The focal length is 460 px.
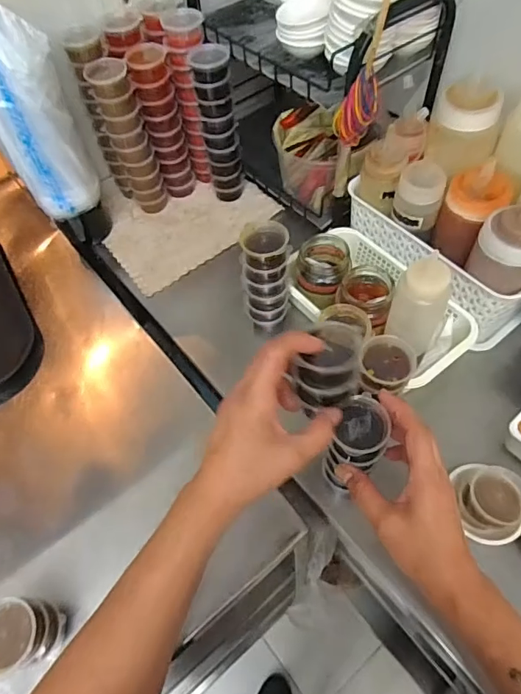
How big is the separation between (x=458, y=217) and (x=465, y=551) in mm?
333

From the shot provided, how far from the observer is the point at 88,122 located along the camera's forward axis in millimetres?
664

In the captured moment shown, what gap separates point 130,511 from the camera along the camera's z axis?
49.9cm

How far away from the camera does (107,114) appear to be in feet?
1.96

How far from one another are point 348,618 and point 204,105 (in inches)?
44.56

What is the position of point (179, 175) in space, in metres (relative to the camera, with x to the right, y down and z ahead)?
(-0.123, -0.263, 0.708)

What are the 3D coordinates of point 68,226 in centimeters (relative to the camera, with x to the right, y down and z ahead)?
(-28.6, -18.1, 69.2)

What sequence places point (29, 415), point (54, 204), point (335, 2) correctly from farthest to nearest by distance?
point (54, 204), point (29, 415), point (335, 2)

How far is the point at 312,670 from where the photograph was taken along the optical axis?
110.4 cm

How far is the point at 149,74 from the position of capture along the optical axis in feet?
1.93

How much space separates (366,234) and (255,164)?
335mm

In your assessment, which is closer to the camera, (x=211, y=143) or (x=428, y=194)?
(x=428, y=194)

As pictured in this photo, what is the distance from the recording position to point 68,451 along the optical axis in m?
0.53

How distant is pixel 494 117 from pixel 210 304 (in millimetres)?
497

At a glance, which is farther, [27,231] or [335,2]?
[27,231]

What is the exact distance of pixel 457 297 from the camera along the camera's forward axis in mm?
527

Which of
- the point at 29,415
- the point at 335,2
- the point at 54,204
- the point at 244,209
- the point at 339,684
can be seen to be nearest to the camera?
the point at 335,2

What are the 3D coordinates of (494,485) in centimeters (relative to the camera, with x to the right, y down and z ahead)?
(21.4, 12.7, 42.5)

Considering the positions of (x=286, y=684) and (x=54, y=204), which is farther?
(x=286, y=684)

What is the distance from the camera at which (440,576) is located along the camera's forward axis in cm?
33.2

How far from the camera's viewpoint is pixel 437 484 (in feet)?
1.14

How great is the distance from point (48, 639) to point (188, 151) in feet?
2.10

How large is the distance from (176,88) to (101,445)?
1.576 feet
